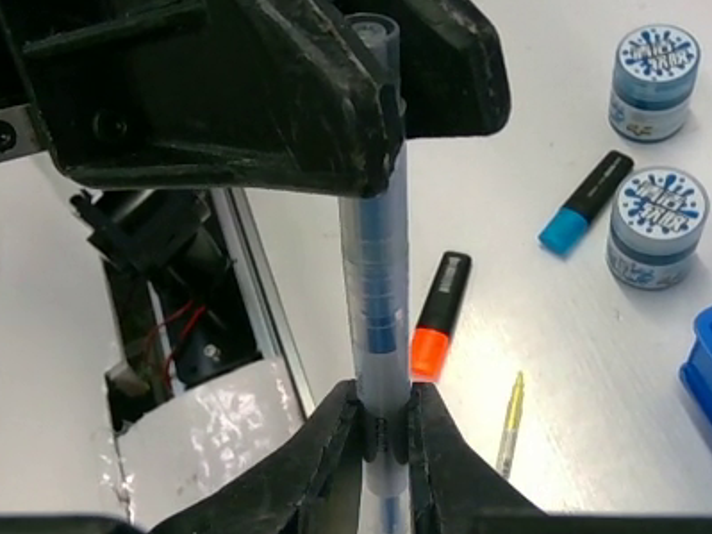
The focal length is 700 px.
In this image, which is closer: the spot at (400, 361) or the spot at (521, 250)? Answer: spot at (400, 361)
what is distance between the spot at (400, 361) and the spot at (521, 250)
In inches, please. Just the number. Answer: 17.7
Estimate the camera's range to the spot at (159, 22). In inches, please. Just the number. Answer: 4.6
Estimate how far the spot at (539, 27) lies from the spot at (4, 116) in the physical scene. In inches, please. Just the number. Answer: 24.1
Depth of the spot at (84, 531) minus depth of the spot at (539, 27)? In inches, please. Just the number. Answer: -24.9
